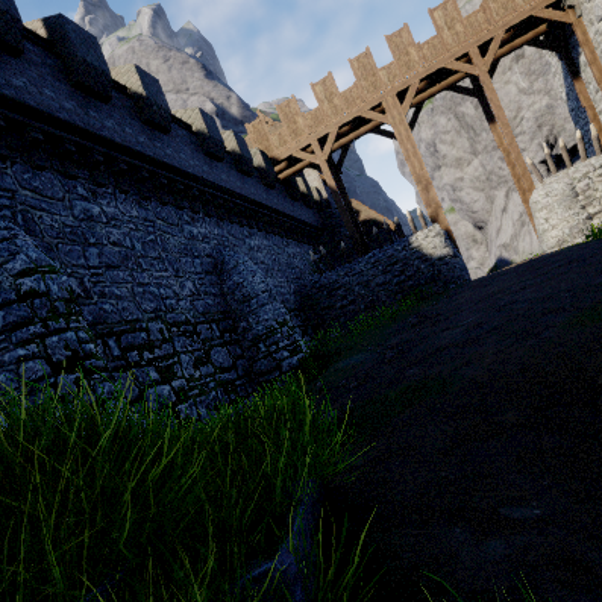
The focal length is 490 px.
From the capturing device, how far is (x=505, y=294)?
13636 millimetres

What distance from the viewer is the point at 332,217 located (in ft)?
113

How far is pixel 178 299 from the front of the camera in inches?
566

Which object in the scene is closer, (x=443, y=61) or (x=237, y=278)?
(x=237, y=278)

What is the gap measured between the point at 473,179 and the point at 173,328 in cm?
5485

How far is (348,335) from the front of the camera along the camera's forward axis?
1924 centimetres

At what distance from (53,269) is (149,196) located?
23.0 ft

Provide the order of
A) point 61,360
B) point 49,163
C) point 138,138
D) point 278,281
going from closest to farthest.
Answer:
point 61,360 → point 49,163 → point 138,138 → point 278,281

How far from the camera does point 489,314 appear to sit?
1201 cm

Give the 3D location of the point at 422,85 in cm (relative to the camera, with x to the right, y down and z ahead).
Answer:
(588, -1039, 2541)

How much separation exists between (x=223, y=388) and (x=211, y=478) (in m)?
11.1

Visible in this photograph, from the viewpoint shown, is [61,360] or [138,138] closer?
[61,360]

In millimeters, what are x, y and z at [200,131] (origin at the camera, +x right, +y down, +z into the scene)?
(-3964, -6568, 19644)

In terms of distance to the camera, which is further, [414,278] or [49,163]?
[414,278]

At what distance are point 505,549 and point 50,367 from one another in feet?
22.7

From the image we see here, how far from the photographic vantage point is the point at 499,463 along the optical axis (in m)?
5.31

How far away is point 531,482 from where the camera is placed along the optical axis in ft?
15.8

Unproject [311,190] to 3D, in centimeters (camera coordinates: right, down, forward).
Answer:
(68, -755, 3496)

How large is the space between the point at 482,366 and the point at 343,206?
59.3ft

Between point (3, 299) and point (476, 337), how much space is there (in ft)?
29.0

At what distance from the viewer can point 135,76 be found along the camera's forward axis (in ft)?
52.0

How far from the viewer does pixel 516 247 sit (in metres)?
52.9

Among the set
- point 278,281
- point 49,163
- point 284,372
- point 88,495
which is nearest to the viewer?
point 88,495
